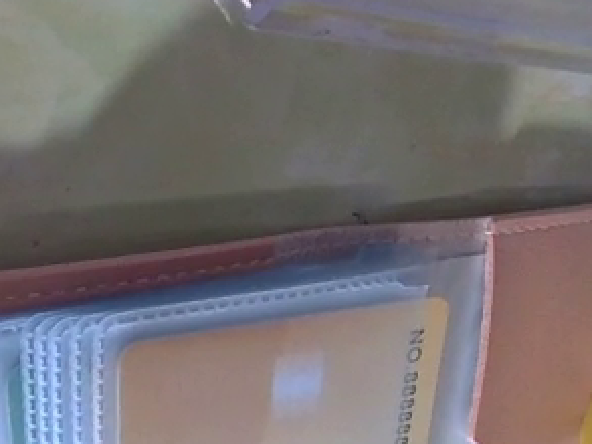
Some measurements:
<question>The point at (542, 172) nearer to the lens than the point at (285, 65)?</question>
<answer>Nope.</answer>
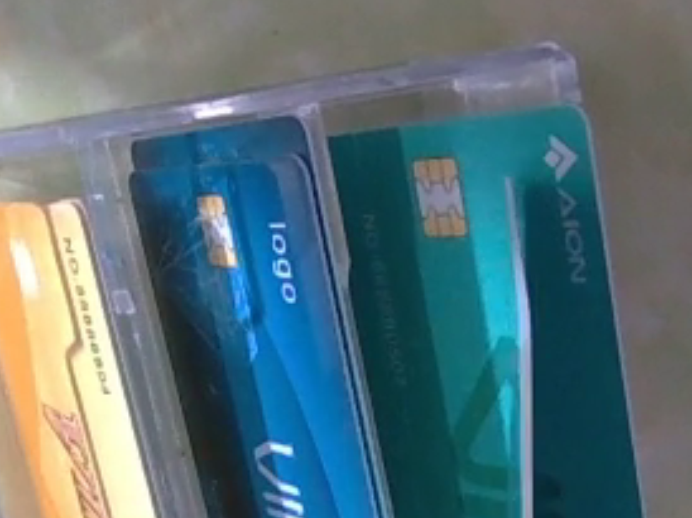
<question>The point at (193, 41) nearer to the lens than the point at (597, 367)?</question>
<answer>Nope.</answer>
